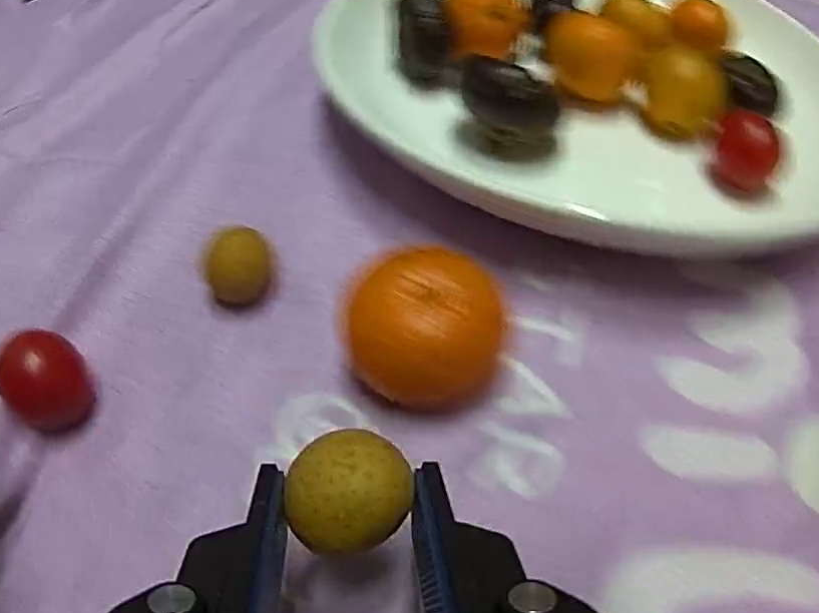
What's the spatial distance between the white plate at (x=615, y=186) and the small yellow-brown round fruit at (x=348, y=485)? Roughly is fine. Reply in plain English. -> They're about 159 mm apart.
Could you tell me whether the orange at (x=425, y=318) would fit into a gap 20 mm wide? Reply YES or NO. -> NO.
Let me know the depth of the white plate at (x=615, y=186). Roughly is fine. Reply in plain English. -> Its depth is about 208 mm.
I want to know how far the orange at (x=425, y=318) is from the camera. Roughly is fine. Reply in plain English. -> About 151 mm.
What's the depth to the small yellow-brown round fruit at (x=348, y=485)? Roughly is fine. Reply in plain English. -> Roughly 110 mm.
